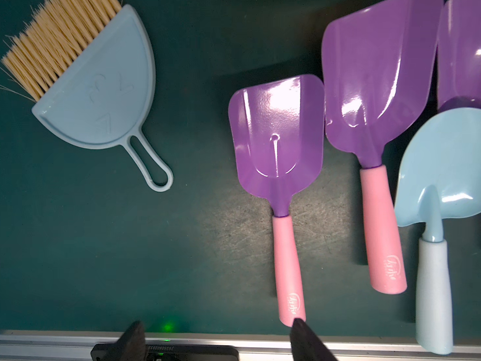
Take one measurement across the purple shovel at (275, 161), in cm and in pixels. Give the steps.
True size ≈ 18.3 cm
Opposite edges: (275, 82), (277, 299)
Apparent size = √((277 − 275)² + (299 − 82)²) = 217 px
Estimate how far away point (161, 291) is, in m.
0.259
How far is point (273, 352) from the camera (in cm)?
27.1
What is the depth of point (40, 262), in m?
0.265
